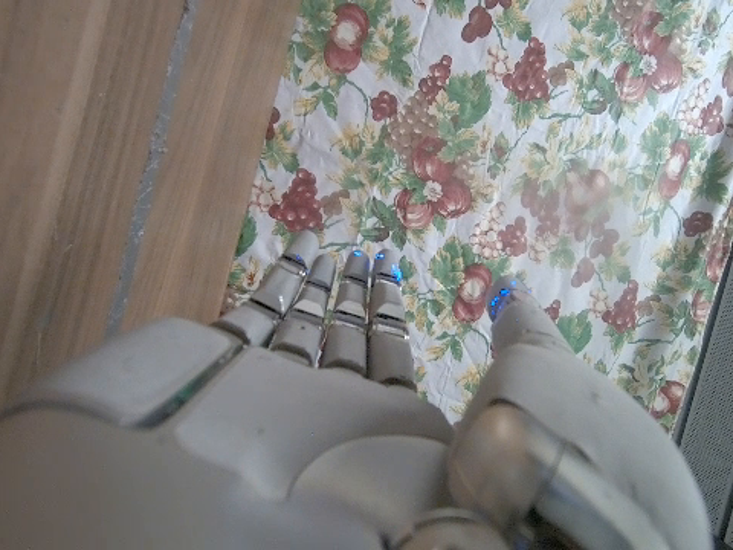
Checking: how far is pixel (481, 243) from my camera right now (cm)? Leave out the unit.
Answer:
56.4
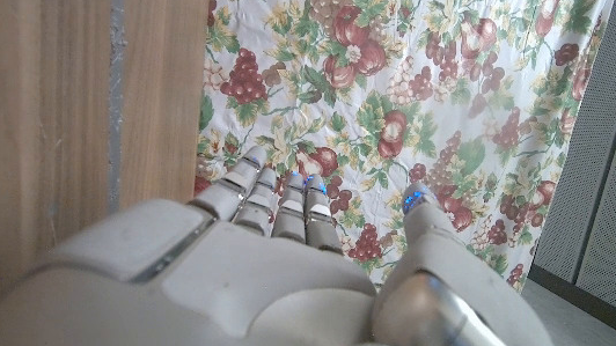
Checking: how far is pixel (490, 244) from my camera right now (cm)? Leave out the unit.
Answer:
63.9
